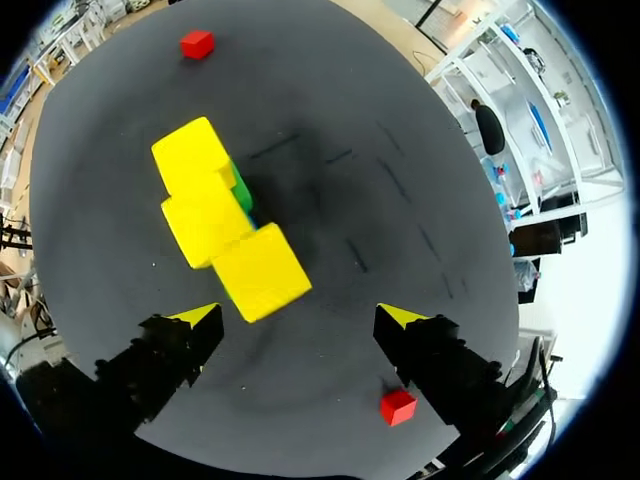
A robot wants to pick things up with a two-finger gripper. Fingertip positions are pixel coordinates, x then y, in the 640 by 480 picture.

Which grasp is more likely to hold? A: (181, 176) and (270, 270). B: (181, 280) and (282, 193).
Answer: B

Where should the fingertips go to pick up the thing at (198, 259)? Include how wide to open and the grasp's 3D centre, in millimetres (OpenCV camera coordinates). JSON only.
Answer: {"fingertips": [[180, 255], [263, 198]], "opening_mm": 56, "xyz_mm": [-45, -3, 107]}

